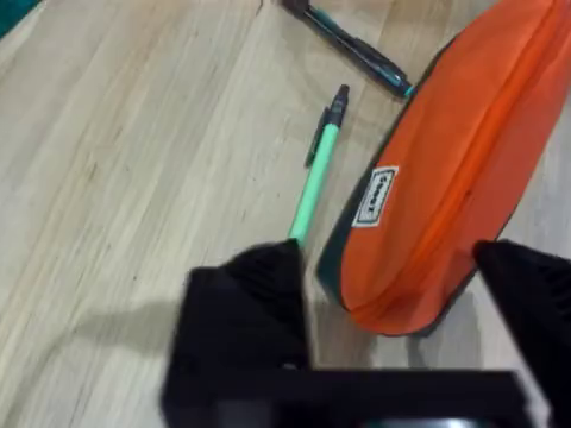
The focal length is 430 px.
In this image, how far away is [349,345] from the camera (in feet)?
0.836

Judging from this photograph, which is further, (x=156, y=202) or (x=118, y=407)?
(x=156, y=202)

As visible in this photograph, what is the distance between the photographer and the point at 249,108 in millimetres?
294

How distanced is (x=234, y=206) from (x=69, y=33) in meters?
0.168

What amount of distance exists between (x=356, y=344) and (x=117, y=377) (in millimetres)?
137

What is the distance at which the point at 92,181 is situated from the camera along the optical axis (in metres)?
0.271

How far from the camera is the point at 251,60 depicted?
306 millimetres

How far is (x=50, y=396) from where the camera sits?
235 mm

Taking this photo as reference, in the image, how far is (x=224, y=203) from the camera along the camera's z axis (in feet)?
0.899

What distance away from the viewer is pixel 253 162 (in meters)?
0.284

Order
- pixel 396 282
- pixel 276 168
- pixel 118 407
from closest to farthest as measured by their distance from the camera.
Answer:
pixel 396 282
pixel 118 407
pixel 276 168

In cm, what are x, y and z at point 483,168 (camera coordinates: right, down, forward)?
(9.5, -2.2, 20.7)

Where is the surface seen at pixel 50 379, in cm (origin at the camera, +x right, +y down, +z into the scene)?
(-12.8, 9.1, 23.7)

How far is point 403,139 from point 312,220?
7.5 cm

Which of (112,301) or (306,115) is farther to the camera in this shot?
(306,115)

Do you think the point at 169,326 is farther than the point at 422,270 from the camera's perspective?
Yes

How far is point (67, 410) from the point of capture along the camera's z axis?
233mm

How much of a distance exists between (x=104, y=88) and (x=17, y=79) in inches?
2.20

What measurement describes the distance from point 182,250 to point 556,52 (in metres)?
0.232

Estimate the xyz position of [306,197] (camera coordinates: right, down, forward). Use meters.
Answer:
(0.013, -0.010, 0.272)

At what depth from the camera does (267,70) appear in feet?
0.997

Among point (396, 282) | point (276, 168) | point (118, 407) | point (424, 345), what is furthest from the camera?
point (276, 168)

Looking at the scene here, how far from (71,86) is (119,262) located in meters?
0.125
